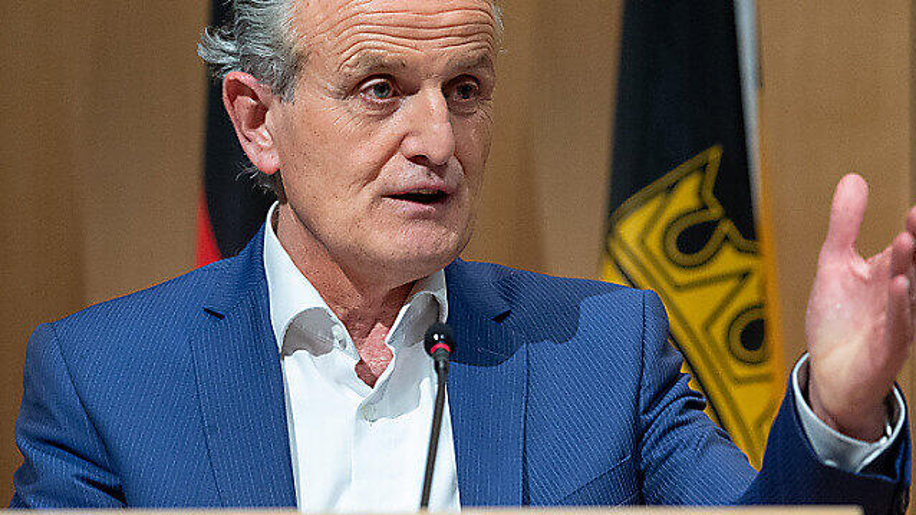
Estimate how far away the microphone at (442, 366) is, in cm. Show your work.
Edge pixels: (436, 324), (430, 509)
Physical size across the view: about 12.8 cm
Size in pixels = sqrt((436 - 430)^2 + (509 - 324)^2) = 185 px
Focal length: about 6380 px
Depth = focal length * physical size / size in pixels = 6380 * 12.8 / 185 = 441.4 cm
